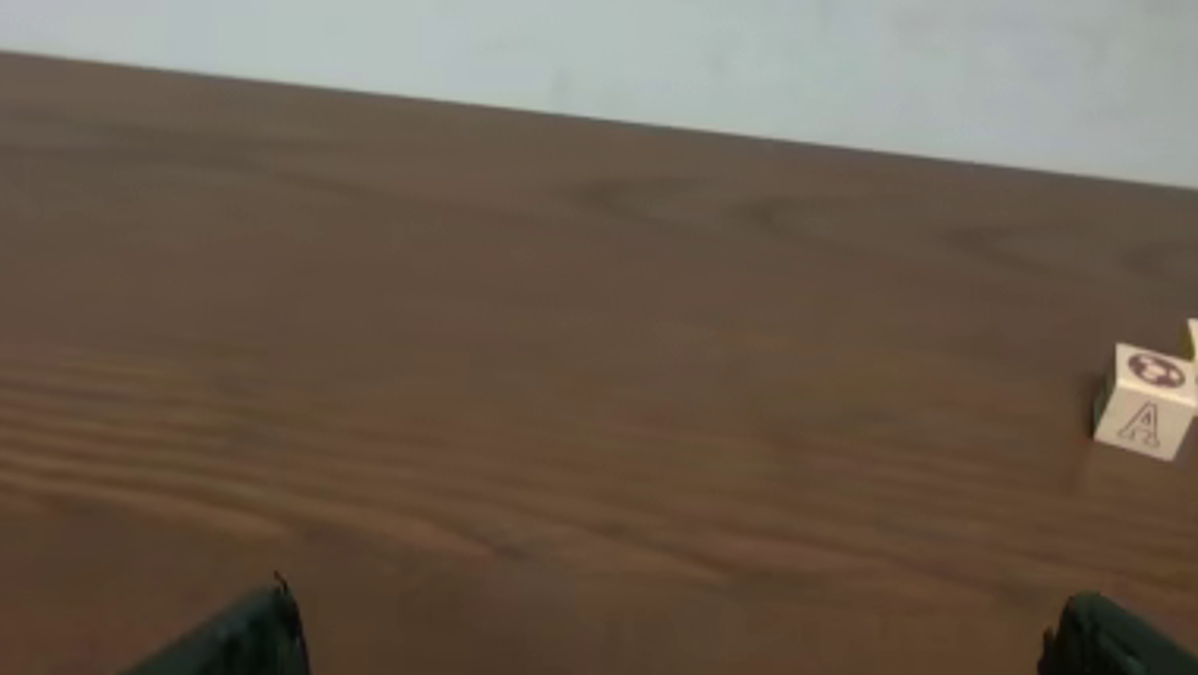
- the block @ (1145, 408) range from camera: 38.4 cm.
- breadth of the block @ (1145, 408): 3.1 cm.
